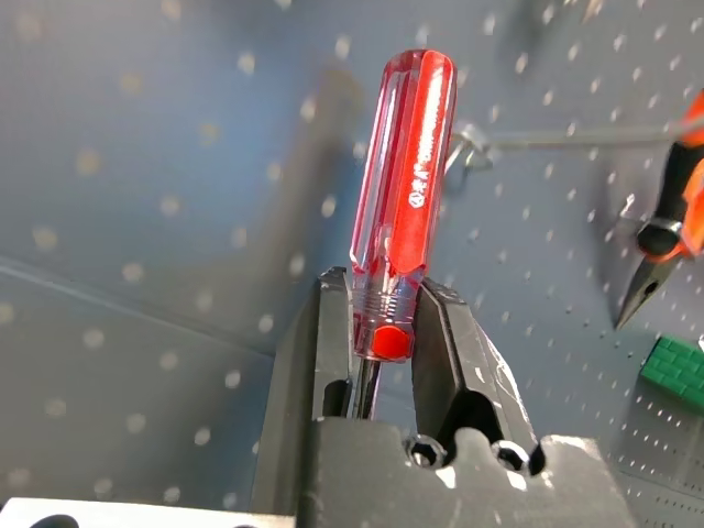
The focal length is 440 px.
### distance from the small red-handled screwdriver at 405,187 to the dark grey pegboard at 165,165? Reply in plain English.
The straight-line distance between the small red-handled screwdriver at 405,187 and the dark grey pegboard at 165,165 is 3.4 inches.

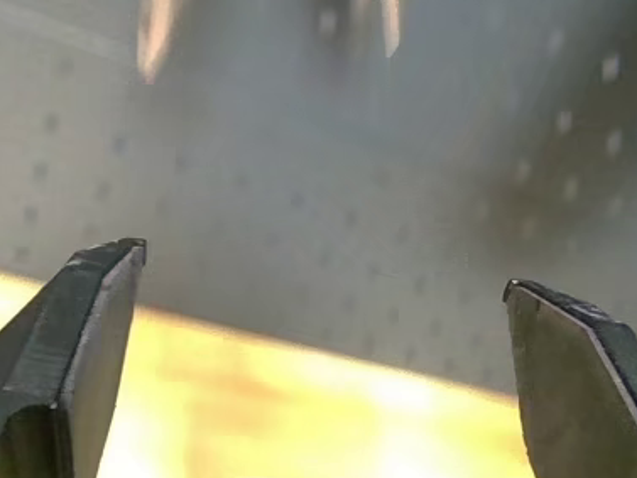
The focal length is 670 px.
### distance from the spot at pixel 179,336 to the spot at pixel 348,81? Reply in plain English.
The straight-line distance between the spot at pixel 179,336 and the spot at pixel 348,81 is 5.7 inches.

